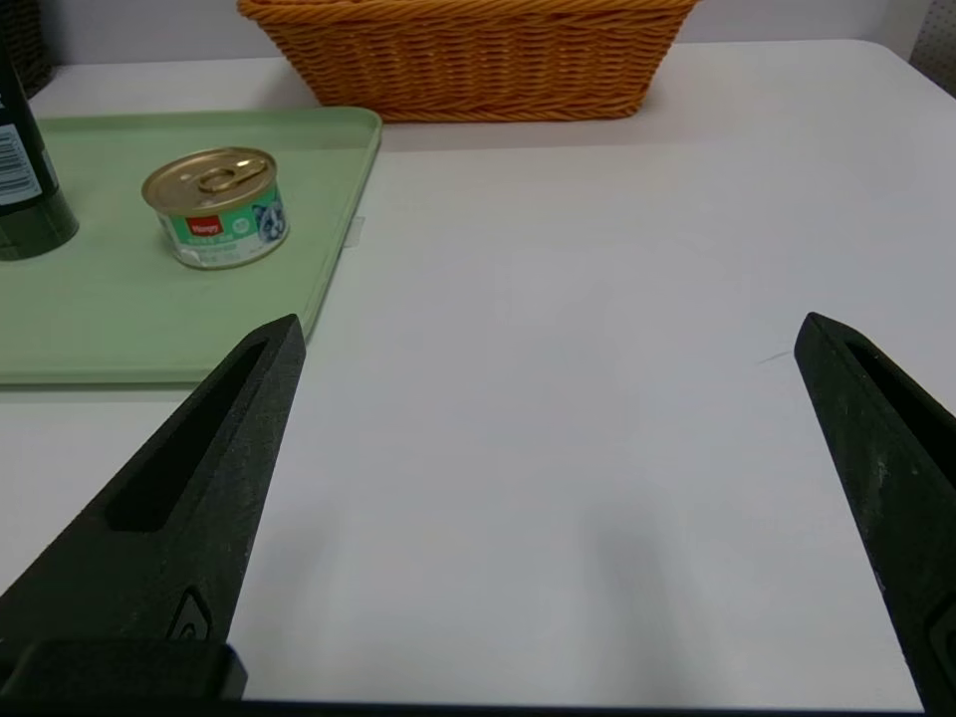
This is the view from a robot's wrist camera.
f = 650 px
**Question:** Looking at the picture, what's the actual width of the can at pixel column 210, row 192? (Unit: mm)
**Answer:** 56 millimeters

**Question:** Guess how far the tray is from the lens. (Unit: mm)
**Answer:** 300 millimeters

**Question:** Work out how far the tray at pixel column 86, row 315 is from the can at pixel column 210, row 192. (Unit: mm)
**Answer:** 81 millimeters

